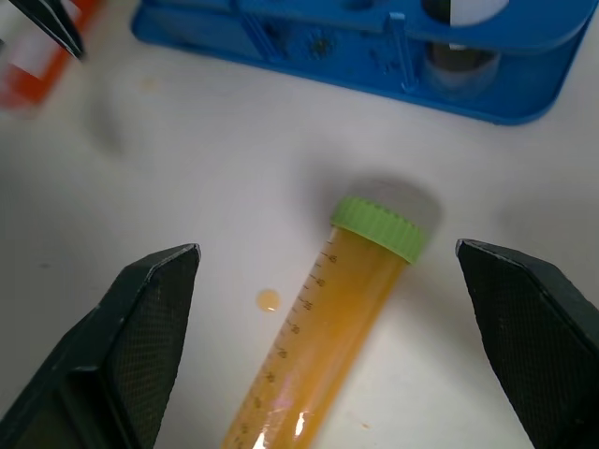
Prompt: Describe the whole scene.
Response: A capped tube with graduation marks and orange-looking contents lies on a pale surface between two black gripper fingers, with a small orange spot beside it. A blue rack sits along the top of the view, and a blurry orange-red and white object is in the upper left corner.

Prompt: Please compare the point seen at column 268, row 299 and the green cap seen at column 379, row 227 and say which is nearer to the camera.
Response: The nearer one is the green cap.

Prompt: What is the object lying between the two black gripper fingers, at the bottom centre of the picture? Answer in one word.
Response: Tube

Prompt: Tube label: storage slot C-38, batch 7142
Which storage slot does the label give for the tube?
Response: The label gives storage slot C-38.

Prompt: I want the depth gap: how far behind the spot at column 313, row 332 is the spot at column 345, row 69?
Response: It's 4.1 centimeters farther away.

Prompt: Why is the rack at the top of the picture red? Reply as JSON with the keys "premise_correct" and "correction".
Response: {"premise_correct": false, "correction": "The rack at the top of the picture is blue, not red."}

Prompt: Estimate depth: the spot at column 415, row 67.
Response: It's roughly 15.1 centimeters from the lens.

